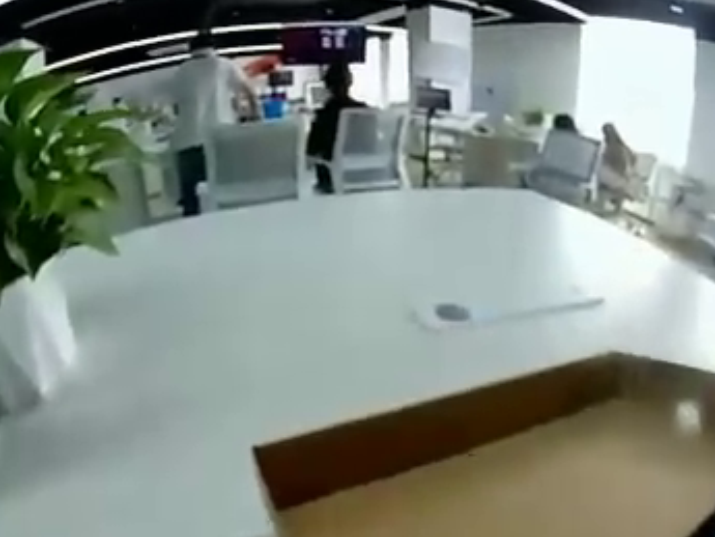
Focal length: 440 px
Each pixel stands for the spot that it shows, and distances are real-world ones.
(1) From the point at (427, 349), how far is the point at (452, 330)?
Solution: 50 mm.
(2) From the point at (191, 301), how far is the point at (500, 424)?
Solution: 402 mm.
(3) From the point at (21, 102), how far is the point at (459, 121)?
Solution: 3670 mm.
(4) Estimate the camera's range to the point at (500, 424).
Solution: 259 mm.
(5) Camera distance of the point at (21, 102)?
Solution: 294 mm.
(6) Tell me the distance from the viewpoint to the point at (459, 121).
Solution: 3591 mm.
(7) Compare the point at (427, 349) with the point at (191, 301): which one is closer to the camera?
Solution: The point at (427, 349).
(8) For this image, determine the depth of the point at (622, 378).
Solution: 297 mm.
